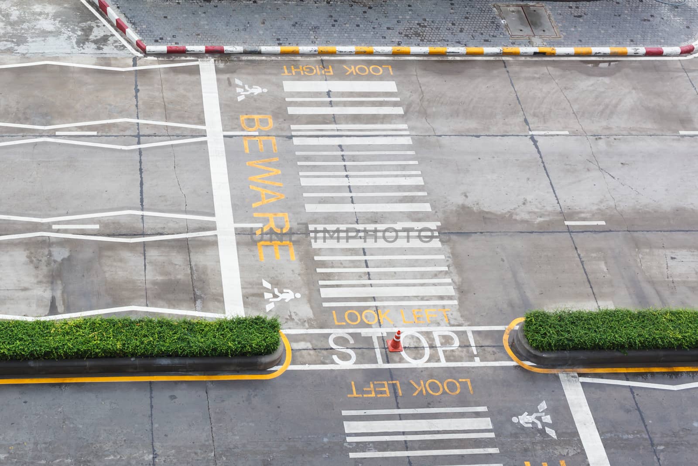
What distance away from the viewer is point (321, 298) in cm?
1869

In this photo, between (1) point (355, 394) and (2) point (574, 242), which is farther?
(2) point (574, 242)

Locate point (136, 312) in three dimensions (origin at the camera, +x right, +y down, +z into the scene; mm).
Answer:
(-4261, 1582, 17969)

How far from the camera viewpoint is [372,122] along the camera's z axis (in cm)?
2269

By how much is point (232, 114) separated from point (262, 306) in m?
6.12

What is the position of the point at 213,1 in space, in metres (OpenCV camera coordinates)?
(-3.88, -6.61, 25.59)

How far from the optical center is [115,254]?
1892cm

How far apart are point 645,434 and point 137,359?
9758mm

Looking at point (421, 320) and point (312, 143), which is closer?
point (421, 320)

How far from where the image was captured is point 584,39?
2608 centimetres

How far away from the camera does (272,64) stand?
2395 centimetres

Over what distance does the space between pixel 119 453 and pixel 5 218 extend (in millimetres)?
6415

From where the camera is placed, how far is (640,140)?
23.2m

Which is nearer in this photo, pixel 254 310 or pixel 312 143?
pixel 254 310

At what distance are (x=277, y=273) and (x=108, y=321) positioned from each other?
3755 millimetres

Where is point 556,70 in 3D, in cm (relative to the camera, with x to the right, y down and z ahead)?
(579, -454, 2508)

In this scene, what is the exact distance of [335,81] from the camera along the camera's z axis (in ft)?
77.9

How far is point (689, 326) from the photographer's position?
1816 centimetres

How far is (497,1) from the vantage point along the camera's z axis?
1064 inches

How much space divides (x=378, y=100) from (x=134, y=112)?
618 centimetres

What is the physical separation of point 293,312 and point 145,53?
9447 millimetres
